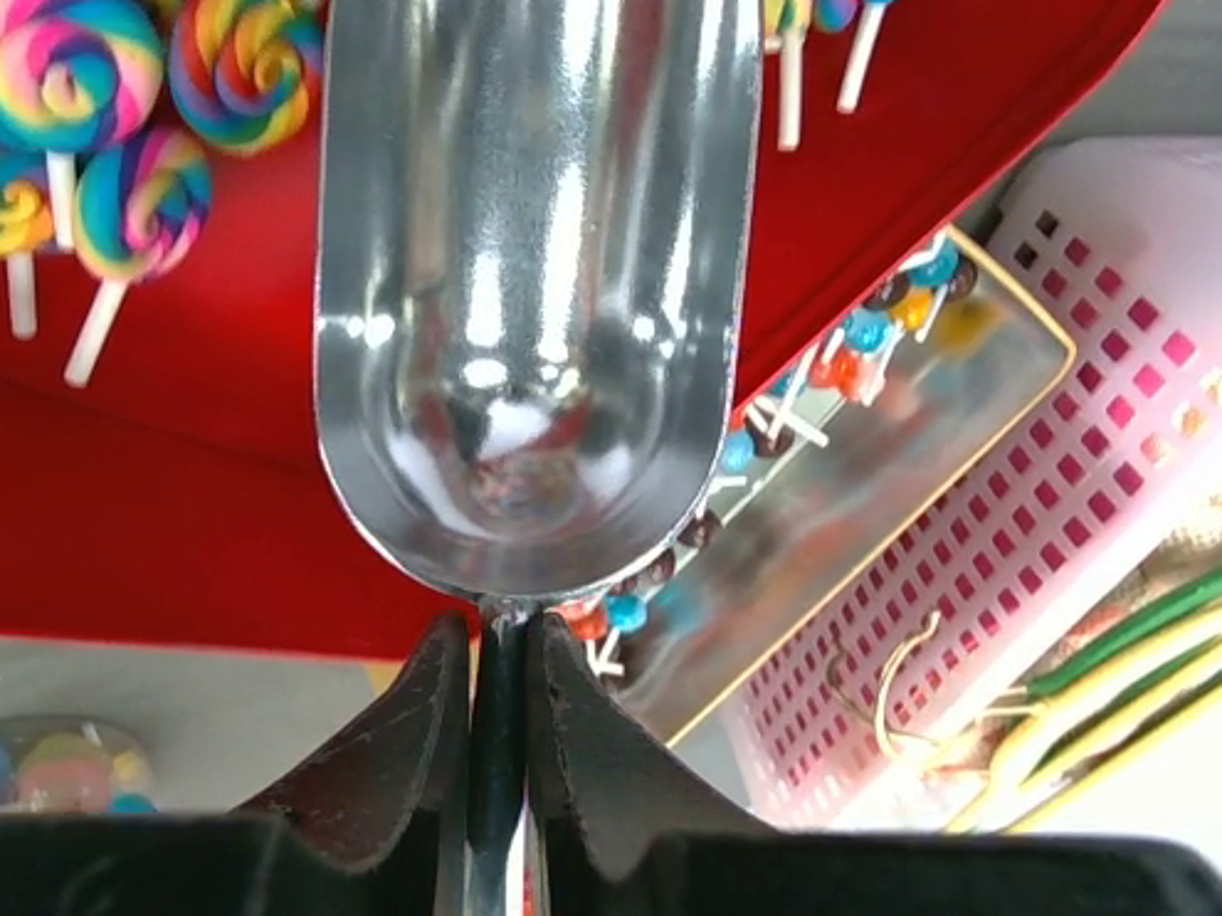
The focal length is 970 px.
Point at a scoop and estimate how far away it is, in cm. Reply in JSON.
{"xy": [541, 65], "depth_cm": 12.0}
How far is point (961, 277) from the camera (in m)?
0.27
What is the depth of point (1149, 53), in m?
0.27
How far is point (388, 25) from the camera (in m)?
0.12
